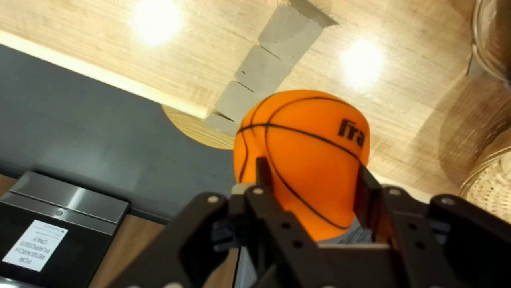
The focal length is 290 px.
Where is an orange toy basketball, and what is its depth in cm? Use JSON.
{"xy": [304, 129], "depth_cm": 15.5}
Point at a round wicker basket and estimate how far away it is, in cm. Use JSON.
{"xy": [487, 186], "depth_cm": 34.0}
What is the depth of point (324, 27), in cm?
26.1
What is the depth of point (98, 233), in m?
1.97
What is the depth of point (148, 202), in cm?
225.0
